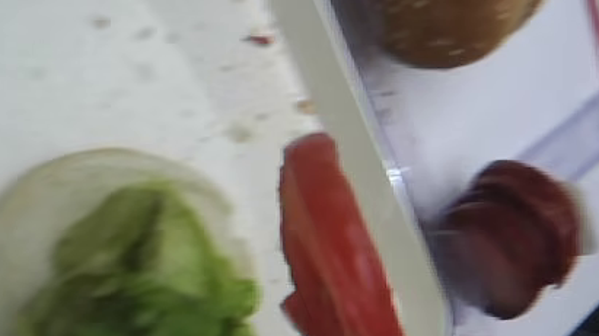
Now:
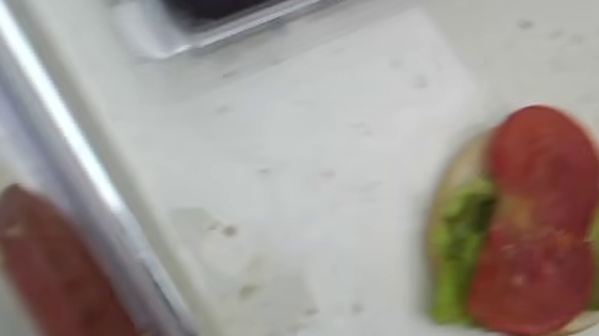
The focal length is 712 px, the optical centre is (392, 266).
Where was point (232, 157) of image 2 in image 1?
out of view
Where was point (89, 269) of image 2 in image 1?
out of view
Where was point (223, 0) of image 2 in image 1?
out of view
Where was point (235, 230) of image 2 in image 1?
out of view
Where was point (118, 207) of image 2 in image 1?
out of view
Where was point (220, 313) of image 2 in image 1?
out of view
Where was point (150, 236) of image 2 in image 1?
out of view
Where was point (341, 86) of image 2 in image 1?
out of view
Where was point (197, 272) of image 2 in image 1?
out of view
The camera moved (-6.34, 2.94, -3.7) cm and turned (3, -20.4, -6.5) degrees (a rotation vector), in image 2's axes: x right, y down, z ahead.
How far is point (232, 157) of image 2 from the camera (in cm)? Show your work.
Match in image 1: out of view, so can't triangulate
Estimated depth ~ 26.5 cm
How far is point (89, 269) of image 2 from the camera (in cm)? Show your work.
Match in image 1: out of view, so can't triangulate
Estimated depth ~ 22.1 cm
